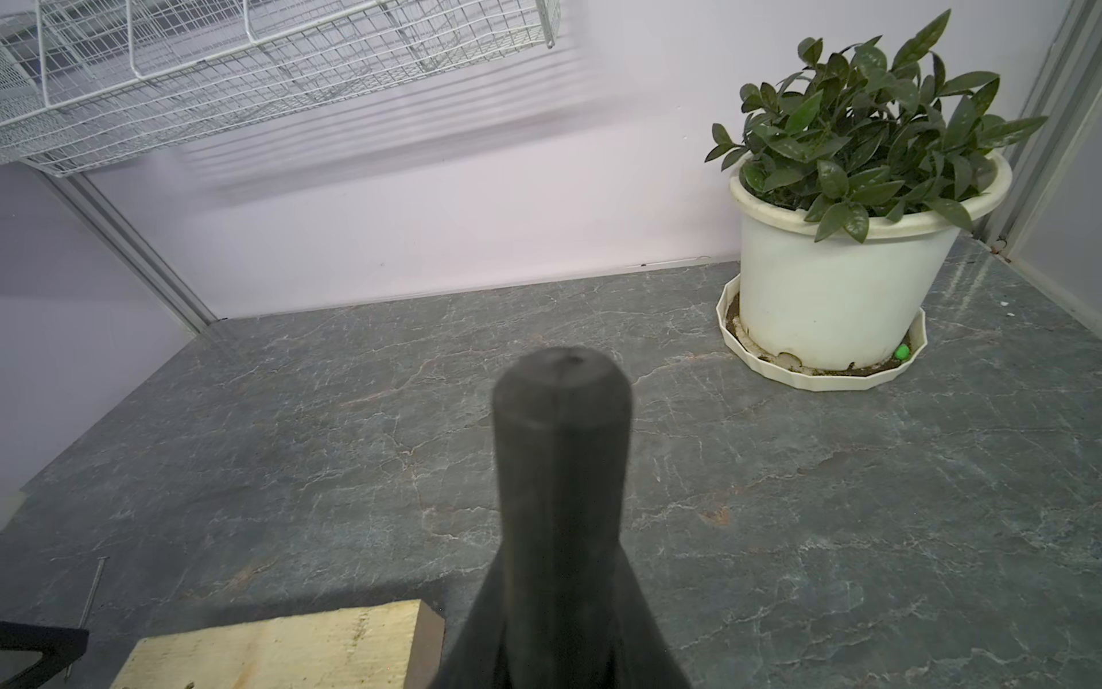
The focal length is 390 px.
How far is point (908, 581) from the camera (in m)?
0.225
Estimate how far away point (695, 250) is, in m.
0.529
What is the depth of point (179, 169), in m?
0.558
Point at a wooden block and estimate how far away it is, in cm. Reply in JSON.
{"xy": [353, 647], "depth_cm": 22.7}
